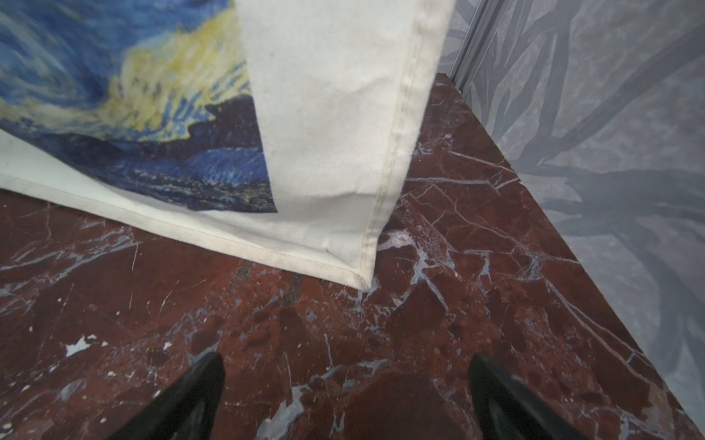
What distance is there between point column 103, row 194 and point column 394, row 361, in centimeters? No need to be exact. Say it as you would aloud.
Twenty-six centimetres.
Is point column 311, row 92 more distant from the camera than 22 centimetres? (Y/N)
N.
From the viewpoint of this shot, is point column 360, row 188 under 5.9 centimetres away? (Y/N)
N.
